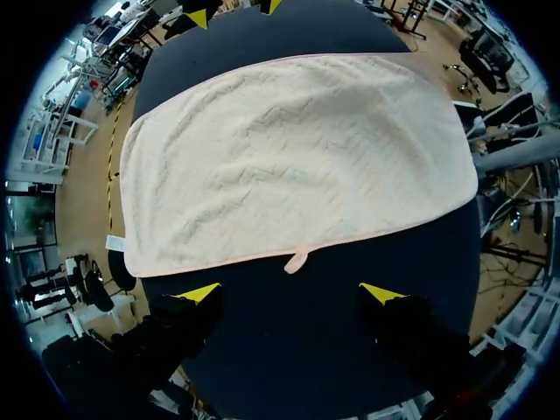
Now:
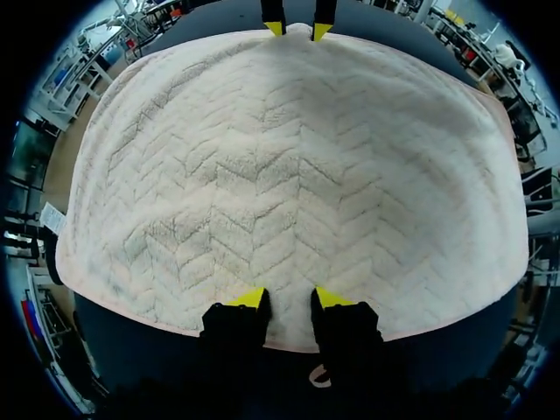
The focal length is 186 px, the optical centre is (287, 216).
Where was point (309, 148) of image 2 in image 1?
[256, 160]
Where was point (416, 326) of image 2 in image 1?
[339, 235]
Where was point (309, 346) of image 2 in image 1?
[280, 251]
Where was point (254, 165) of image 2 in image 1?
[235, 175]
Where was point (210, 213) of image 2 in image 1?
[223, 201]
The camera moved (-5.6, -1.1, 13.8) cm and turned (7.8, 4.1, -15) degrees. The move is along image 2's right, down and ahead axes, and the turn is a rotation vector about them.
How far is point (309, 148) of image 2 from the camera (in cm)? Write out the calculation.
Match in image 1: (256, 160)
Lens distortion: small
Corrected for the turn = (256, 160) rotated by (-7.8, -4.1, 15) degrees = (256, 178)
Disparity in x = 256 - 309 = -53 px
Pixels from centre = 256 - 287 = -31 px
Depth = (focal length * move right - pixels from centre * move ahead) / disparity = (186 * (-5.6) - (-31) * 13.8) / (-53) = (-1041.6 - (-427.8)) / (-53) = -613.8 / (-53) = 11.6 cm
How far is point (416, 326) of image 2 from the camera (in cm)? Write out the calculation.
Match in image 1: (339, 235)
Lens distortion: too large to triangulate
Estimated depth: about 9.4 cm
